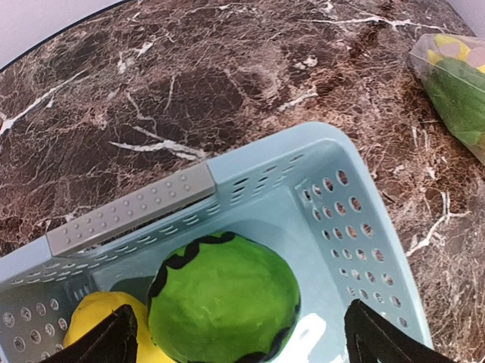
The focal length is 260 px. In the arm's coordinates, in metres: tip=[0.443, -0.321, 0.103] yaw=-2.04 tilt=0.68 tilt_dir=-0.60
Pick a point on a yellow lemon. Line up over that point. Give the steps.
Yellow lemon: pixel (100, 304)
Spot straight below the gripper: (241, 317)
Offset right in the image ≈ -0.075 m
Offset up in the image ≈ -0.004 m
Image right, in the arm's axes = (cos(yaw), sin(yaw)) = (cos(-2.04), sin(-2.04)) = (-0.452, -0.892)
Image up, in the arm's axes = (-sin(yaw), cos(yaw)) = (0.892, -0.452)
Move = offset right · image right + offset up · image up = -0.075 · (-0.452, -0.892) + (-0.004) · (0.892, -0.452) = (0.030, 0.069) m
Goal = tip + move = (0.443, -0.321) + (0.030, 0.069) = (0.473, -0.252) m
Length of the move = √(0.030² + 0.069²) = 0.075 m
Already lined up (within 0.02 m)? 0.075 ≥ 0.02, so no
